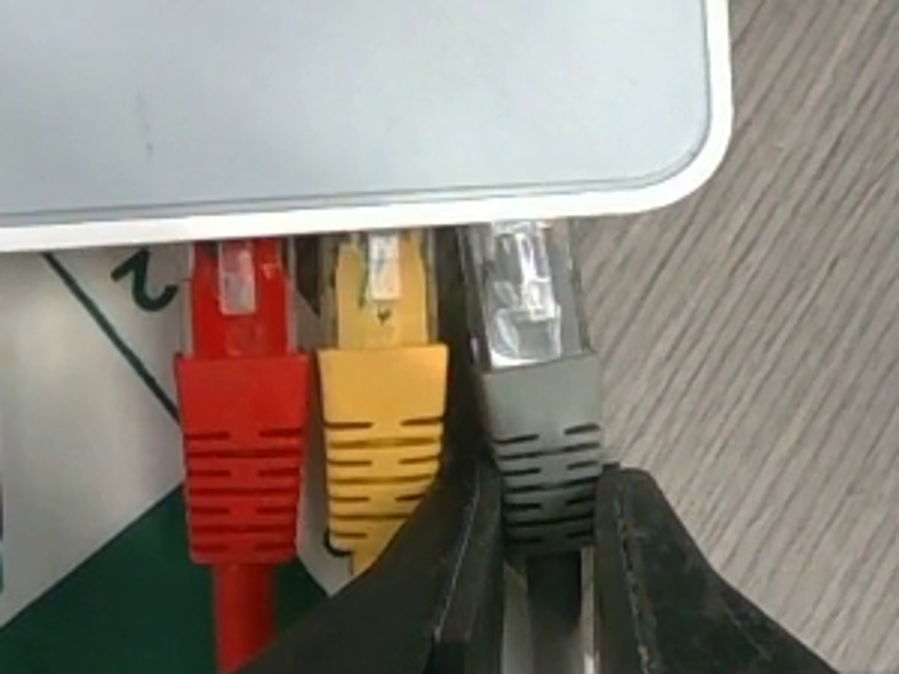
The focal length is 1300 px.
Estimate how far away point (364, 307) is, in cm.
13.2
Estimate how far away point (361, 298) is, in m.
0.132
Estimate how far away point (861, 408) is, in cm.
16.3
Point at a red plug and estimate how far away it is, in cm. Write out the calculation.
Position in the image: (241, 372)
Opposite edges: (184, 456), (301, 456)
Size in pixels = 301 − 184 = 117 px
Physical size ≈ 1.2 cm
Distance = focal length × physical size ÷ size in pixels = 1300 × 1.2 ÷ 117 = 13.3 cm
